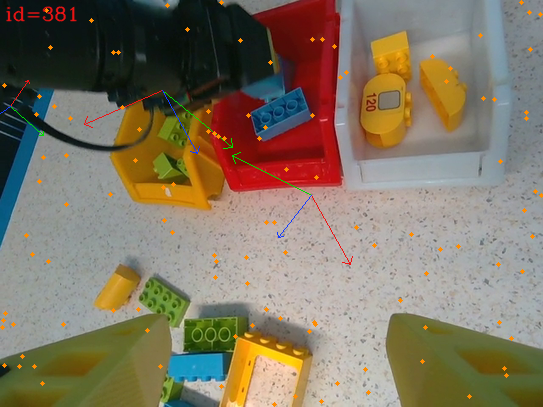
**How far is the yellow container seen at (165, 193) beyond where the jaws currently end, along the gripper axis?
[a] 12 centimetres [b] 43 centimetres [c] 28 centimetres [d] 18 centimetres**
c

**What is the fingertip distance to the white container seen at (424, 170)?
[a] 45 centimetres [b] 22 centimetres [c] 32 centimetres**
b

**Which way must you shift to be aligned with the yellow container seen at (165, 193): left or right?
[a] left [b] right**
a

